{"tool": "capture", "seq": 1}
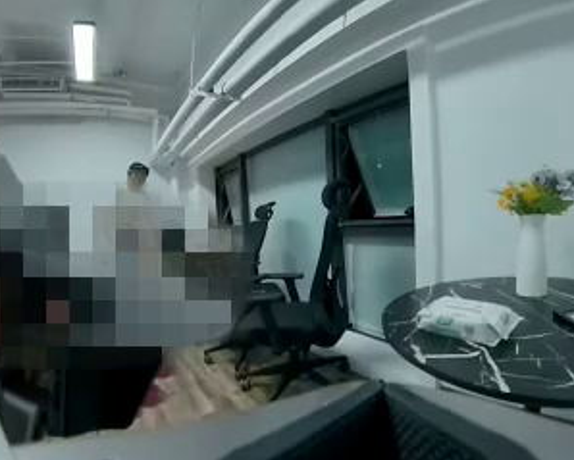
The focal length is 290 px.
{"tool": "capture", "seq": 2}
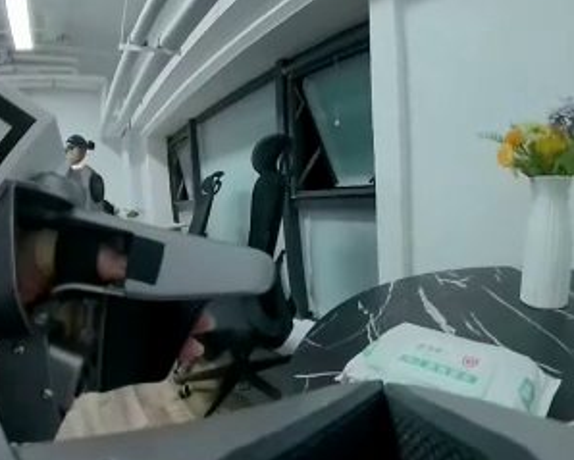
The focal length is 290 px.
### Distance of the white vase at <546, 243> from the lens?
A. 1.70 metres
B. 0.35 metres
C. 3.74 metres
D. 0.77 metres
B.

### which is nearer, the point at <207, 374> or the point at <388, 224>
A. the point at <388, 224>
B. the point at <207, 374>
A.

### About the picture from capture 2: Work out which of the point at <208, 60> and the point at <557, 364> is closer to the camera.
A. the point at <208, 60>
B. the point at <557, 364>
B.

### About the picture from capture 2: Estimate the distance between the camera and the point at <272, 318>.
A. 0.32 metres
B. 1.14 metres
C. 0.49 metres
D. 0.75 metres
B.

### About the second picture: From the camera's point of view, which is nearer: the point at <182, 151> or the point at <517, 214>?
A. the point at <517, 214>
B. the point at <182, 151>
A.

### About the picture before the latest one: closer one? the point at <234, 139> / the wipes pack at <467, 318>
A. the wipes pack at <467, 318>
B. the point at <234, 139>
A.

